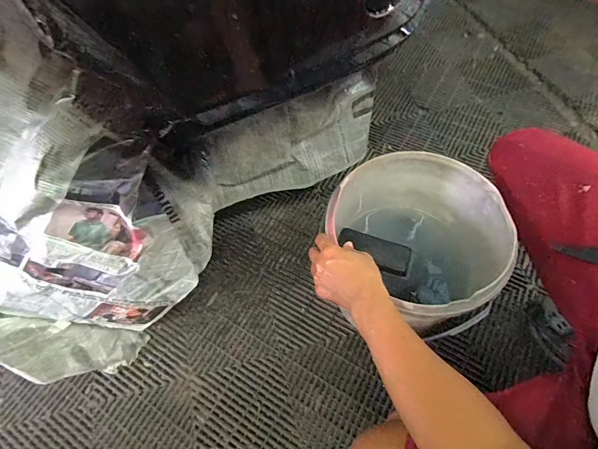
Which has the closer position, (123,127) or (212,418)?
(123,127)

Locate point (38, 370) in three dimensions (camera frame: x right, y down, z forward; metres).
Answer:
(-0.510, 0.283, 0.693)

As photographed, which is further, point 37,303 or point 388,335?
point 37,303

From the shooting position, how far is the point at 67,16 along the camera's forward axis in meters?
0.318

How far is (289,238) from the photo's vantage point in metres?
0.943

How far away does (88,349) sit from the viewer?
715 mm

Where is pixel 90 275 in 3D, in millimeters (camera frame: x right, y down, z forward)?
(-290, 71, 490)

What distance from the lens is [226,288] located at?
0.877 m

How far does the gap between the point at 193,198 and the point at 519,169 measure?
0.531m

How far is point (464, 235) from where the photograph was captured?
2.394ft

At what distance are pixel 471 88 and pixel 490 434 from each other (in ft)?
3.720

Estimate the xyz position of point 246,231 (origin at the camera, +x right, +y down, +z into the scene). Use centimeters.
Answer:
(-14.3, 1.7, 95.6)

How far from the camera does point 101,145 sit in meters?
0.393

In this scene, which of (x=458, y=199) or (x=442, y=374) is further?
(x=458, y=199)

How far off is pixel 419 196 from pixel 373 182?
0.105 metres

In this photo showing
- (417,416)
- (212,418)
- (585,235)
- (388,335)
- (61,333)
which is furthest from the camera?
(212,418)

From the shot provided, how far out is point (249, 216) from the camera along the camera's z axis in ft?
3.222

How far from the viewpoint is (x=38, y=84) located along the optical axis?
0.314 metres

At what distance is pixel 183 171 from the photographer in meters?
0.540

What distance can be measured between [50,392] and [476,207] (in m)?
0.947

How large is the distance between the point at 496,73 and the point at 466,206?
80.5 cm

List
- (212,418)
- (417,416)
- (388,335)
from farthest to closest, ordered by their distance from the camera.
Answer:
(212,418)
(388,335)
(417,416)

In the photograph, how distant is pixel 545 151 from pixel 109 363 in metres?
0.921
